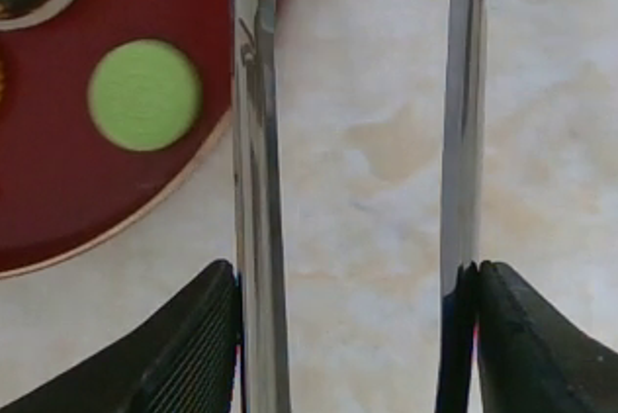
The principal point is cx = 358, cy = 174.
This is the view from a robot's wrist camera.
### Camera-frame coordinates of the green macaron (x right, y down, z forward), in cm?
(-8.6, -3.7, 34.1)

